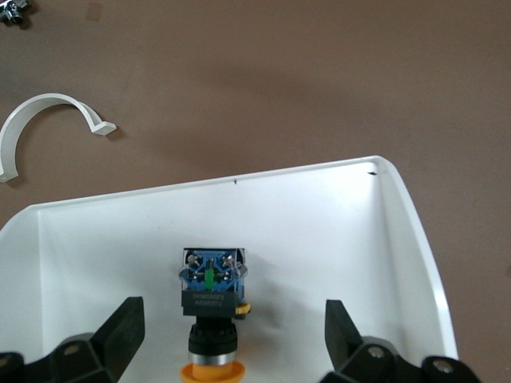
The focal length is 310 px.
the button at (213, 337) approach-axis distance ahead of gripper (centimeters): 1.3
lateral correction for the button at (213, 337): left
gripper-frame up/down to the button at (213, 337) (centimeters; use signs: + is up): -2.6
